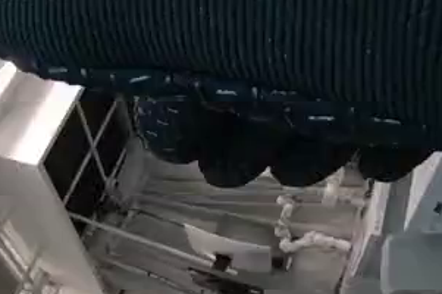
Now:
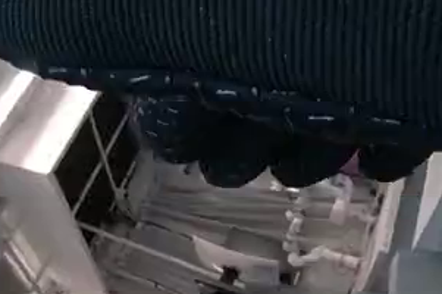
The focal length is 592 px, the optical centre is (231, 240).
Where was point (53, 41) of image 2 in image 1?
on the gripper
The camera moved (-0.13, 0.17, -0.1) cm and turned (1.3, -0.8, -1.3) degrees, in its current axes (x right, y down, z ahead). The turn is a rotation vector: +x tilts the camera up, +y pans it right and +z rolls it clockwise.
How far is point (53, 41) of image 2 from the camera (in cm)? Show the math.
Same point in image 1: it moves with the camera, so can't triangulate
Depth ≈ 8.6 cm
